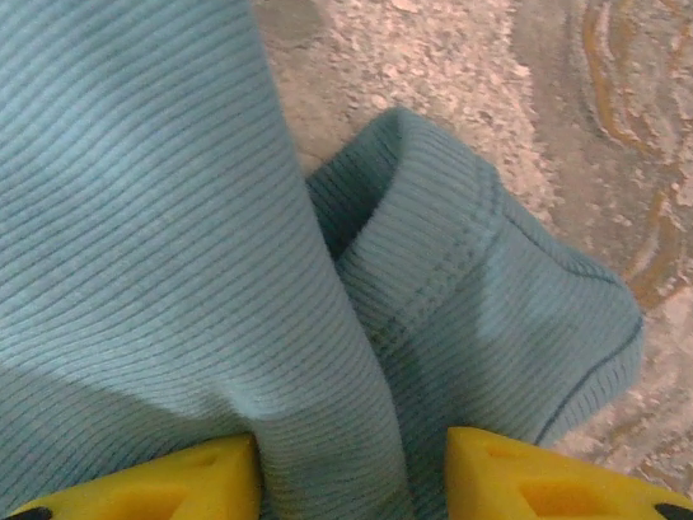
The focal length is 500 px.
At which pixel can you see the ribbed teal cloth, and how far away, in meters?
(104, 216), 0.065 meters

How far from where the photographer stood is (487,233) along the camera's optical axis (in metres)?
0.088

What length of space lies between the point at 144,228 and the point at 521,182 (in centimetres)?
8.1

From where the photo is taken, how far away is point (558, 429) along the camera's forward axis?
0.331ft

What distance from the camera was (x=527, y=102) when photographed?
0.109m

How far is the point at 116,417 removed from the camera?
8.0 centimetres

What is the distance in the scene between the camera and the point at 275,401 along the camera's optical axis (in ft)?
0.243

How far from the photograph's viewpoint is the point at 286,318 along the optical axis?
7.1cm

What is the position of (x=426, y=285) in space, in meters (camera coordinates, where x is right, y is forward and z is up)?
(0.014, 0.087, -0.004)

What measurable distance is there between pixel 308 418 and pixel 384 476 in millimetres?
20

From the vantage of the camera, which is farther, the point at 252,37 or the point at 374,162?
the point at 374,162

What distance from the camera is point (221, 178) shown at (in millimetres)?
65

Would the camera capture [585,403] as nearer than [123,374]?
No

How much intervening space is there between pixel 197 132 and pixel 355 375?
43 mm

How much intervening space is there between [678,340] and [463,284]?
0.240ft

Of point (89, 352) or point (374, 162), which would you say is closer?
point (89, 352)

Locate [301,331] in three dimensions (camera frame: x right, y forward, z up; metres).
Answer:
(-0.006, 0.072, -0.010)

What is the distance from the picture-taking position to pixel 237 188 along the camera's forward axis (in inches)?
2.60
